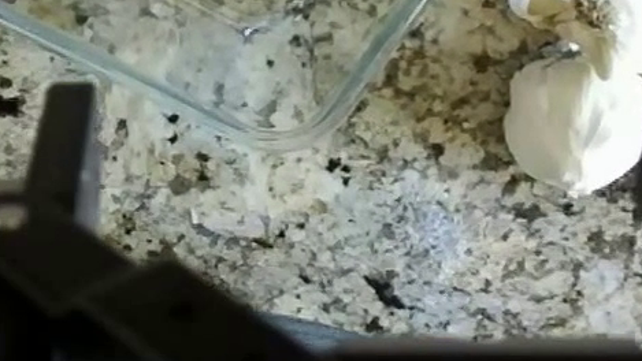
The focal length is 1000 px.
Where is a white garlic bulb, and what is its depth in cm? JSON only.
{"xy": [579, 115], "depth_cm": 40.0}
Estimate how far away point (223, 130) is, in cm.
44.9
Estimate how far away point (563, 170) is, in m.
0.403
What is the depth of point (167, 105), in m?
0.444
